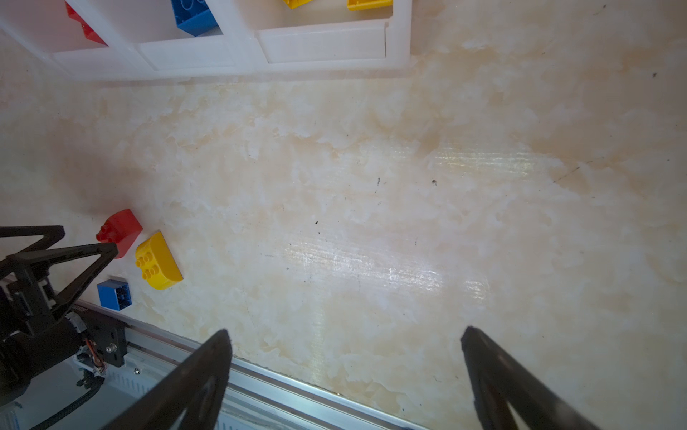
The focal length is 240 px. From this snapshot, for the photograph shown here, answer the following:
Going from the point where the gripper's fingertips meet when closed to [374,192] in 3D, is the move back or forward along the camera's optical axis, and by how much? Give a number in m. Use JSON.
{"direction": "forward", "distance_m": 0.117}

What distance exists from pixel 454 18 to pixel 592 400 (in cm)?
29.3

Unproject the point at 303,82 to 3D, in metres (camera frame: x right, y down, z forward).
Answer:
(-0.038, -0.103, 0.214)

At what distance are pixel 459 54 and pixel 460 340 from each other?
0.714 ft

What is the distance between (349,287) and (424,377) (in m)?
0.105

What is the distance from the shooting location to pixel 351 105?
20.5 cm

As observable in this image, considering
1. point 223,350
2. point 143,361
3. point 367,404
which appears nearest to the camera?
point 223,350

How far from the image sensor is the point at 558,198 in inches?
6.79

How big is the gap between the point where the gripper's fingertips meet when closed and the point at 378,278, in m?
0.134

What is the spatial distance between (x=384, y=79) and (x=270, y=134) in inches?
4.54

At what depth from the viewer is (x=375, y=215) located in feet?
0.707

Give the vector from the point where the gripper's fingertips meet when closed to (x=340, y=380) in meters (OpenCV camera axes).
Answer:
(-0.005, 0.124, 0.162)

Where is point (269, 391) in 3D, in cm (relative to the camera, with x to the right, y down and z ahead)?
(-9.5, 21.3, 29.3)

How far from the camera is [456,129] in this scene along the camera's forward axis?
185 millimetres

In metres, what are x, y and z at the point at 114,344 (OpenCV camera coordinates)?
(-0.349, 0.195, 0.360)

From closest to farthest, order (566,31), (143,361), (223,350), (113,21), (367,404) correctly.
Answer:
(223,350), (566,31), (113,21), (367,404), (143,361)

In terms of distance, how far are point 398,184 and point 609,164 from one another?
0.460ft

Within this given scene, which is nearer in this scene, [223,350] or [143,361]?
[223,350]

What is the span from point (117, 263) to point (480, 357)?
45.1cm

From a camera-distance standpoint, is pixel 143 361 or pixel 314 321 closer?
pixel 314 321

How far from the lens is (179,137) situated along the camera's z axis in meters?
0.267

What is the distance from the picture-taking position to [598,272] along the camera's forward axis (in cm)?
17.3

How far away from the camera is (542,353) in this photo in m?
0.193

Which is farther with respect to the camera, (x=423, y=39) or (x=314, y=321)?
(x=314, y=321)

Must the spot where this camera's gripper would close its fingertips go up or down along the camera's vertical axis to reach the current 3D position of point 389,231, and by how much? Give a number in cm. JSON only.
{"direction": "up", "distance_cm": 2.9}

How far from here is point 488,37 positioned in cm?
16.9

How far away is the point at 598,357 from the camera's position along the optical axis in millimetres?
181
